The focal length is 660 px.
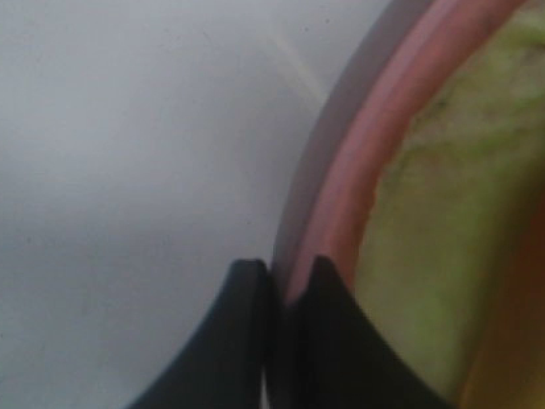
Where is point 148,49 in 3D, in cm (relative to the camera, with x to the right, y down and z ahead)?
(-4.2, -5.2, 21.7)

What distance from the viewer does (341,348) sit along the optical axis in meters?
0.088

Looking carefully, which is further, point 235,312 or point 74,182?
point 74,182

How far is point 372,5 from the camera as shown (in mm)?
247

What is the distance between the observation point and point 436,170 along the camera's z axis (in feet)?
0.387

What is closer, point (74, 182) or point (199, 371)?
point (199, 371)

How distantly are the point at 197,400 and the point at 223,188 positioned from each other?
172 mm

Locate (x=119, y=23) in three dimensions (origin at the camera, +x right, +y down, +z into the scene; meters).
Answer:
(-0.050, -0.059, 0.211)

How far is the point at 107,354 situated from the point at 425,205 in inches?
6.49

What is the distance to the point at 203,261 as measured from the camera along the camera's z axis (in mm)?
253

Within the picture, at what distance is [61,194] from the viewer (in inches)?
8.74

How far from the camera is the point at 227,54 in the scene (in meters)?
0.229

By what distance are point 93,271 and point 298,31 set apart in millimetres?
113

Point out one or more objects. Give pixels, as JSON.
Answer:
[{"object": "sandwich", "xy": [474, 202]}]

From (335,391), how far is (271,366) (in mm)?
31

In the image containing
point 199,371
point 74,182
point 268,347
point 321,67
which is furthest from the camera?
point 321,67

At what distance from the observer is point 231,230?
0.253 meters

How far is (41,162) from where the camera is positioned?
0.708ft
